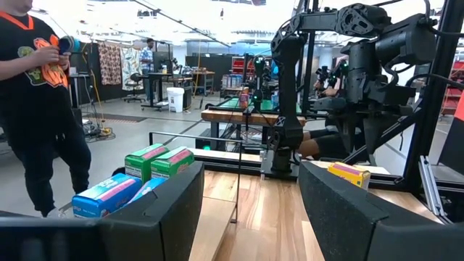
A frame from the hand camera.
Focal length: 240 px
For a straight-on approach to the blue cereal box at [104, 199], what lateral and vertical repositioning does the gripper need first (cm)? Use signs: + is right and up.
[-15.5, -10.4]
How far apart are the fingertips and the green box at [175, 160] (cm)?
29.2
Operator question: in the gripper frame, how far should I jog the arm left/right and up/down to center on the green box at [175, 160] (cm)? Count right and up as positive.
[-10.6, -11.8]
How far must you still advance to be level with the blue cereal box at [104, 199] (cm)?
12.3
